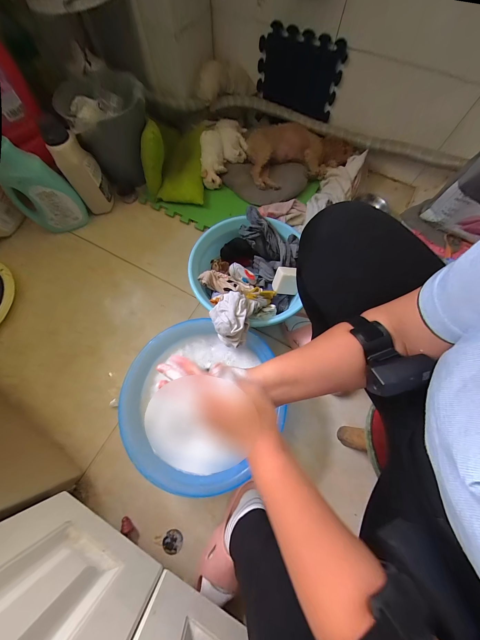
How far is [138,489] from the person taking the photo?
0.561 metres

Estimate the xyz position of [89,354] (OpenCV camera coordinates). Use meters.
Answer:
(-0.439, 0.101, 0.672)

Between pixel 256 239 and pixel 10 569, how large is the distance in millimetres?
762

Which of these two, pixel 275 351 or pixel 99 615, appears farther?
pixel 275 351

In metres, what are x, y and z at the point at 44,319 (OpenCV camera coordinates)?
(-0.599, -0.002, 0.708)

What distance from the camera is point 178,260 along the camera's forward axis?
0.795m

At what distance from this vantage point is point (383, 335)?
274 mm

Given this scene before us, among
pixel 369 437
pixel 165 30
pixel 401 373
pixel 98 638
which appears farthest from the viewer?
pixel 165 30

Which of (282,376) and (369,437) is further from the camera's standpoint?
(369,437)

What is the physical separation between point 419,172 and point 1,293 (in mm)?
1533

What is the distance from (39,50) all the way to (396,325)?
1.196 m

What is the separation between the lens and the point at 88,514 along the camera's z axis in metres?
0.440

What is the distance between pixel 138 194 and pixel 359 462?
3.595 ft

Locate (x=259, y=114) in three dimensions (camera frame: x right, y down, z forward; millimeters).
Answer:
(79, -849, 953)

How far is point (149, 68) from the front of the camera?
887 mm

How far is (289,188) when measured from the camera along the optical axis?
921mm

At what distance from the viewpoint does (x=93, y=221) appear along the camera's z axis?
2.802 feet

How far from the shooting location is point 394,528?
0.214 metres

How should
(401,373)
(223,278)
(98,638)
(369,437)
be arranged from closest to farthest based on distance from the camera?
(401,373) < (98,638) < (369,437) < (223,278)

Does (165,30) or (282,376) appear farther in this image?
(165,30)

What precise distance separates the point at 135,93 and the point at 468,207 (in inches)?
42.30

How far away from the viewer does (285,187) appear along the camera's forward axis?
3.002 ft

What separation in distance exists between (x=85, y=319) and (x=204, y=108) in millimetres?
929
